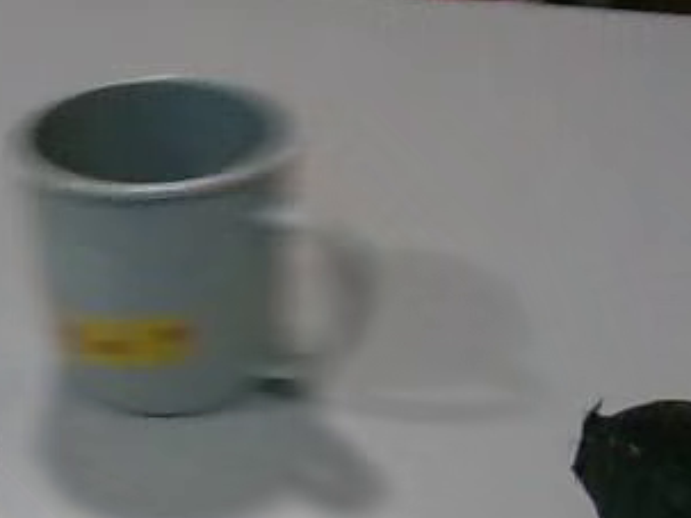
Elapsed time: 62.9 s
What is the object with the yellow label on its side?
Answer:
A grey-blue mug
How long would a straight line from pixel column 461, row 391 to the grey-blue mug at column 156, row 243 be? Reply in plain English.
Answer:
As the crow flies, pixel column 461, row 391 to the grey-blue mug at column 156, row 243 is 10.7 cm.
Say the depth of pixel column 80, row 462. Reply in plain English.
Answer:
Pixel column 80, row 462 has a depth from the camera of 24.9 cm.
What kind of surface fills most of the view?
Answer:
It is a plain, pale surface that looks white or light grey.
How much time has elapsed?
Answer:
The elapsed time is 62.9 s.
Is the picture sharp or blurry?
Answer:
Blurry and low resolution
From pixel column 245, row 434, how far is pixel column 454, row 386? Reply in plain English.
Answer:
Straight-line distance, pixel column 245, row 434 to pixel column 454, row 386: 6.8 cm.
Distance from camera: which is greater, the grey-blue mug at column 156, row 243 or pixel column 461, row 391? Reply in plain English.
Answer:
Of the pair the grey-blue mug at column 156, row 243 and pixel column 461, row 391, the one farther out is pixel column 461, row 391.
